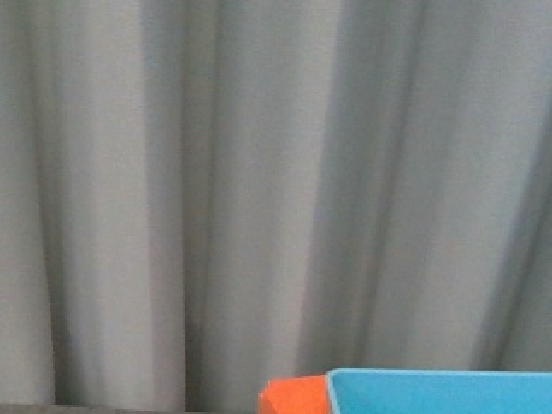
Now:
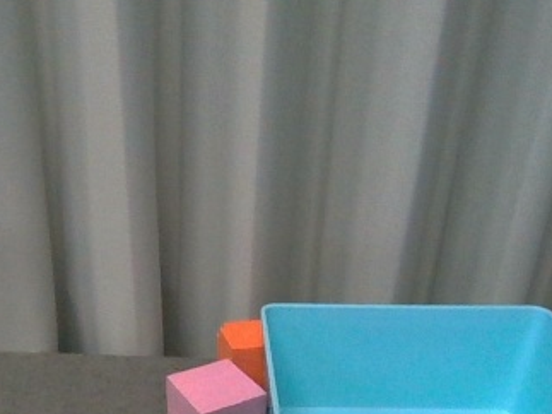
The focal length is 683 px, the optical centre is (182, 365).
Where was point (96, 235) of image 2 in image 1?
[105, 264]
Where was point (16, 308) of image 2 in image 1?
[3, 352]
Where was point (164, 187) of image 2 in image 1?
[193, 204]
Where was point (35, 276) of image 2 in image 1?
[27, 312]
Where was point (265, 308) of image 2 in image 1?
[332, 374]
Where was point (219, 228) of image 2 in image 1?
[260, 255]
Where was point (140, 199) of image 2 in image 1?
[164, 221]
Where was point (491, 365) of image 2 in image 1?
out of view
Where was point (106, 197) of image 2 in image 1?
[120, 218]
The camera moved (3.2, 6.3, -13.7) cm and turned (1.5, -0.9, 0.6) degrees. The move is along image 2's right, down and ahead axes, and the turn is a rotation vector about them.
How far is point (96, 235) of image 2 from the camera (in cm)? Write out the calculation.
In image 1: (105, 264)
Lens distortion: small
With the camera's turn undone = (105, 264) rotated by (-1.5, 0.9, -0.6) degrees = (115, 283)
Parallax in y = 283 - 235 = 48 px
Pixels from centre = 283 - 365 = -82 px
Depth = (focal length × move down - pixels from centre × move ahead) / parallax = (683 × 6.3 - (-82) × (-13.7)) / 48 = (4302.9 - 1123.4) / 48 = 3179.5 / 48 = 66.2 cm
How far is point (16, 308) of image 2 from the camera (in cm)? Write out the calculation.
In image 1: (3, 352)
Lens distortion: small
With the camera's turn undone = (3, 352) rotated by (-1.5, 0.9, -0.6) degrees = (14, 372)
Parallax in y = 372 - 308 = 64 px
Pixels from centre = 372 - 365 = 7 px
Depth = (focal length × move down - pixels from centre × move ahead) / parallax = (683 × 6.3 - 7 × (-13.7)) / 64 = (4302.9 - (-95.9)) / 64 = 4398.8 / 64 = 68.7 cm
